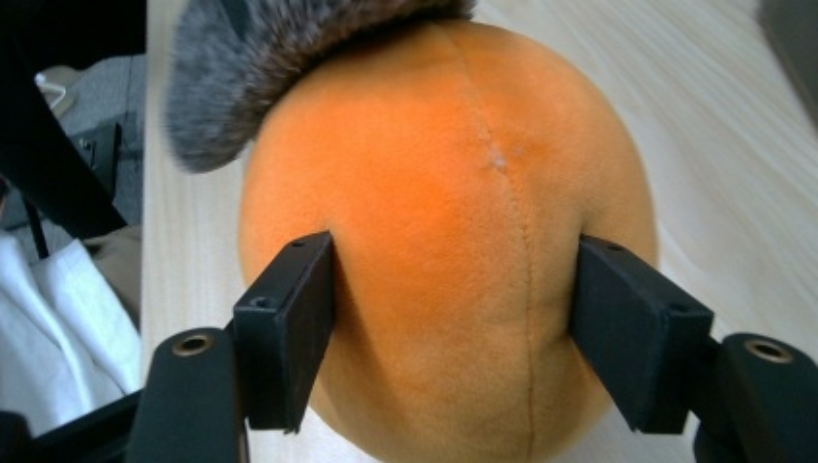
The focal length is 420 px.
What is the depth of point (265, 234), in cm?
10.1
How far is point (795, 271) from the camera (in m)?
0.163
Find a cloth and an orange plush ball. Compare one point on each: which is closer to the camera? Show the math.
Cloth: pixel (70, 336), depth ~ 25.5 cm
Orange plush ball: pixel (444, 147), depth ~ 8.4 cm
Comparison: 8.4 < 25.5
Answer: orange plush ball
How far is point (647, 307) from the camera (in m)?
0.067
